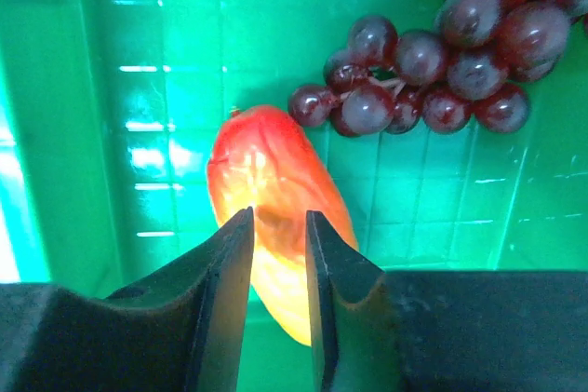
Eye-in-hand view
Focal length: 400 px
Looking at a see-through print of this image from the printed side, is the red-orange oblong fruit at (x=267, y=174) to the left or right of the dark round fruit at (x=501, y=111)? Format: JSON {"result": "left"}
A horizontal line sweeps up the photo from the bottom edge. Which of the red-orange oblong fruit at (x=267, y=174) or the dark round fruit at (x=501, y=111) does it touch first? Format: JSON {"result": "the red-orange oblong fruit"}
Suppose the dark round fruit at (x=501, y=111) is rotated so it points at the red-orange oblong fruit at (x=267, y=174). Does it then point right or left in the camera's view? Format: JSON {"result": "left"}
